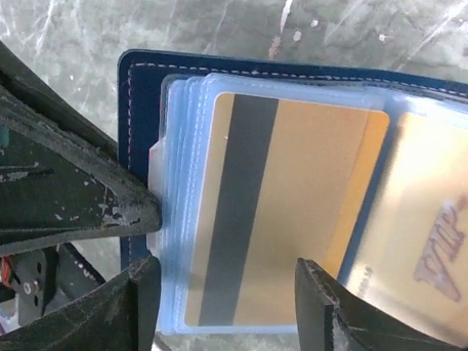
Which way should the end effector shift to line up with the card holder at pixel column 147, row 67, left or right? left
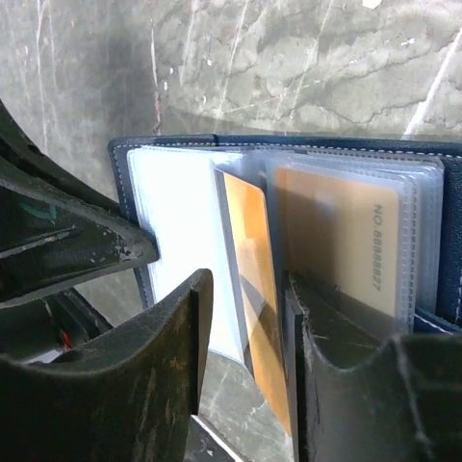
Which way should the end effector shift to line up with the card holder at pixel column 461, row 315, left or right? right
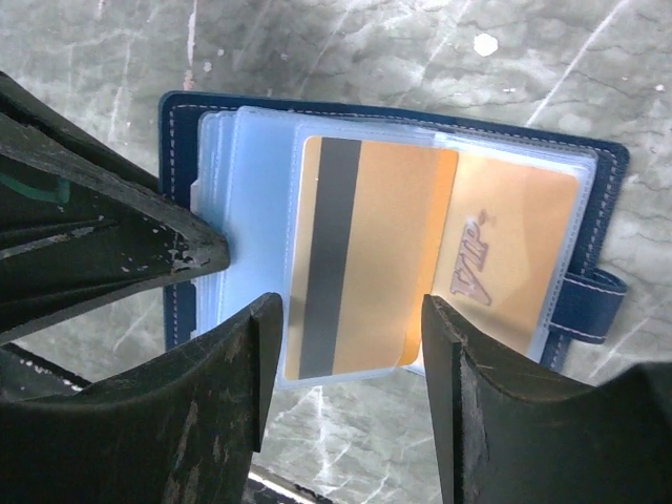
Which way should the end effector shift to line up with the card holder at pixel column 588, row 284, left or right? right
